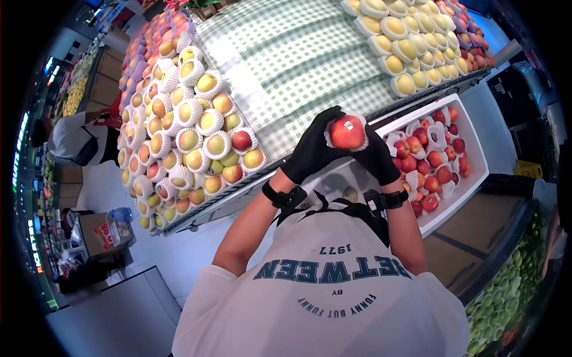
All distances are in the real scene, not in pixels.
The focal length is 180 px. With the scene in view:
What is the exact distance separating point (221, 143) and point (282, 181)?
260 mm

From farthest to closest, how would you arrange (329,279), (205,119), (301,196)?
1. (205,119)
2. (301,196)
3. (329,279)

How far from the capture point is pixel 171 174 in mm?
522

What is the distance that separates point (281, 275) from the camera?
0.811 ft

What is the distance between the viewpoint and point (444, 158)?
0.654m

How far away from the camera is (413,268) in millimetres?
315

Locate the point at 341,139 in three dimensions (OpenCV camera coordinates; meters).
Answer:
(0.095, -0.095, 0.349)

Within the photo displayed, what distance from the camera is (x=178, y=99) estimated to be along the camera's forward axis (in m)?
0.438

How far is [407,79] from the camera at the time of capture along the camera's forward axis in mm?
477

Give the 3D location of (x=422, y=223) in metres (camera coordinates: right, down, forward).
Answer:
(0.555, 0.159, 0.642)

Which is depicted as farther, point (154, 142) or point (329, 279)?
point (154, 142)

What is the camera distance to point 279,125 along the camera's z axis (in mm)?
608

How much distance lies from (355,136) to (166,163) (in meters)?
0.605

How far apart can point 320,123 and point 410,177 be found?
0.549 meters

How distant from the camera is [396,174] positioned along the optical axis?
36.8cm

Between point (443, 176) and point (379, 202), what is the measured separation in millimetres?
525

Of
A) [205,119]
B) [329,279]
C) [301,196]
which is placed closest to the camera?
[329,279]

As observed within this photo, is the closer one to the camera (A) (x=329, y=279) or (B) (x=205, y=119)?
(A) (x=329, y=279)

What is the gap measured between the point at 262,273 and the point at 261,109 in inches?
20.07

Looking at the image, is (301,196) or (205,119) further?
(205,119)

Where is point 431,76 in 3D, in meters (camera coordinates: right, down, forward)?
(0.554, -0.444, 0.480)

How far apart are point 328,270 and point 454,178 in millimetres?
869

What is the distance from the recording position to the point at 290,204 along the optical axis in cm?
42.4
